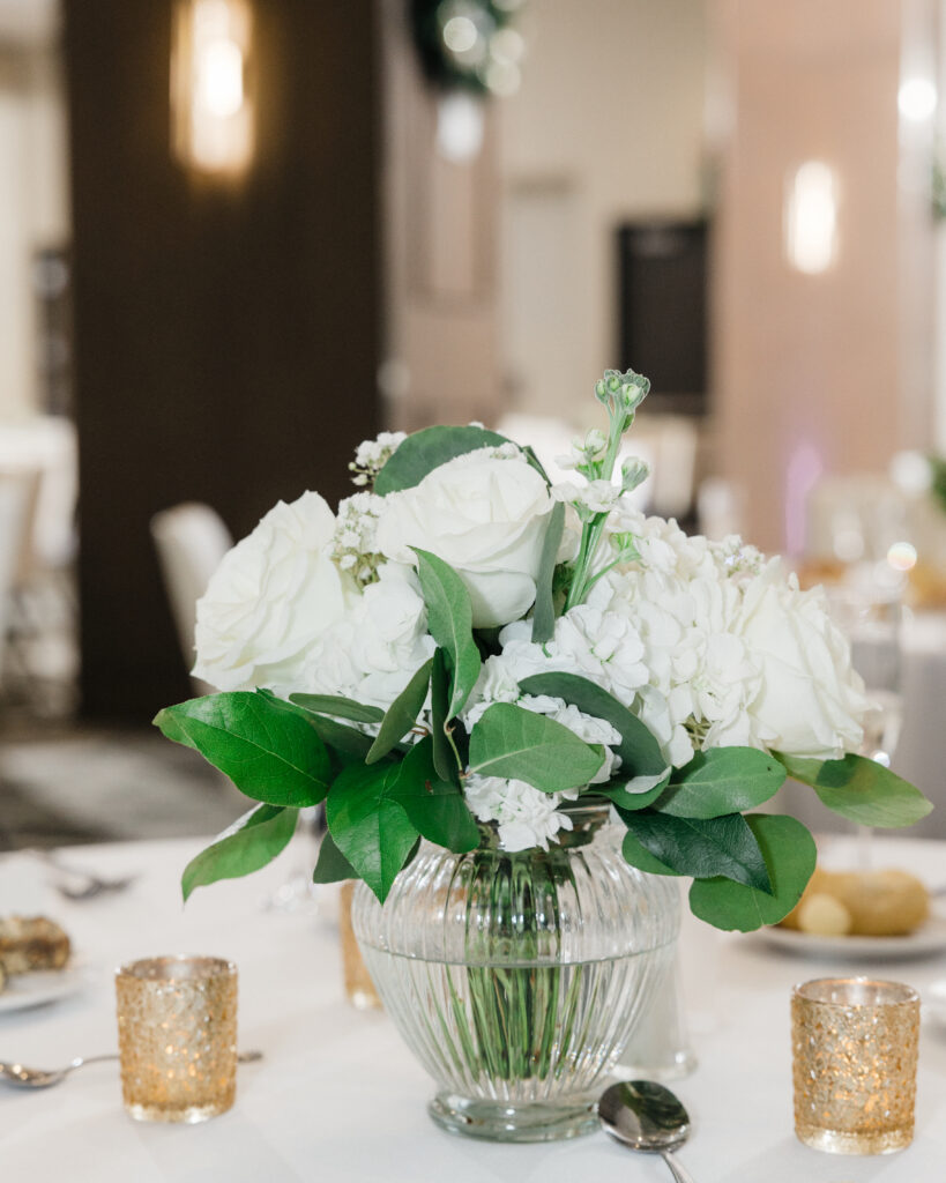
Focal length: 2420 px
Input: depth of the textured gold votive cup at (x=855, y=1065)
(Unit: meters) Reply in plain English.
Output: Close to 0.968 metres.
Input: Tell me the distance from the viewpoint to the white rose at (x=272, y=600). (Unit: meters) Reply in plain English.
Output: It's about 0.963 metres away.
Input: What depth would a depth sensor at the camera report for the clear glass vase at (x=520, y=973) (meters)? Reply in plain English.
Output: About 0.966 metres from the camera.
Input: Estimate how far from the lens the floral centerpiece is. (Unit: meters) Reply in plain English.
Output: Roughly 0.910 metres from the viewpoint.
Input: Tell me the distance from the viewpoint to pixel (x=719, y=684). (Unit: meters) Reply in plain English.
Output: I'd say 0.949 metres.
Input: depth from camera for pixel (x=760, y=630)
(Unit: meters) Reply in plain English.
Output: Maybe 0.968 metres.
Input: I want to know how far pixel (x=270, y=587) is from the camera. (Unit: meters) Reply in plain English.
Output: The camera is 0.964 metres from pixel (x=270, y=587).
